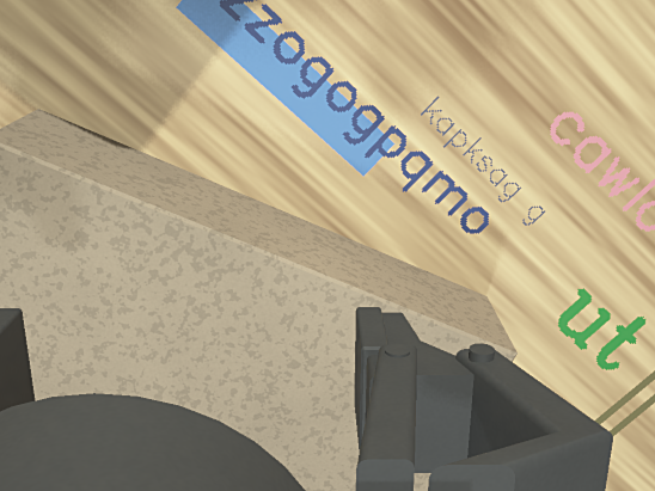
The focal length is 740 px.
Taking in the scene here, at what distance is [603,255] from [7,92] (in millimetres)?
186

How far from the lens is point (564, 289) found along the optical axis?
0.781 feet

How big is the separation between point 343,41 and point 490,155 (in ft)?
0.18

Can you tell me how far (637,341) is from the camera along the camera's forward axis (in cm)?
24.5

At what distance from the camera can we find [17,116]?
8.47 inches

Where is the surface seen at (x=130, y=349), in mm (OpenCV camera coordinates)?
(-53, 28, 198)

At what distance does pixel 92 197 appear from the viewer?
0.18 m

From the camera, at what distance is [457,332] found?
0.20 metres

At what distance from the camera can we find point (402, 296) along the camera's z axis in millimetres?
203

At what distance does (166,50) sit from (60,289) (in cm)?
7.3

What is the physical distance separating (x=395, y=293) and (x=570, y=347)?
78 millimetres

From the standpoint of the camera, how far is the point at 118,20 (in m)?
0.21

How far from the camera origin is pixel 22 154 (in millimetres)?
179

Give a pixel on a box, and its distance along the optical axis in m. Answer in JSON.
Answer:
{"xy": [187, 294], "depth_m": 0.193}

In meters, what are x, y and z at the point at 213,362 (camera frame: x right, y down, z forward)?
(-0.031, 0.032, 0.200)
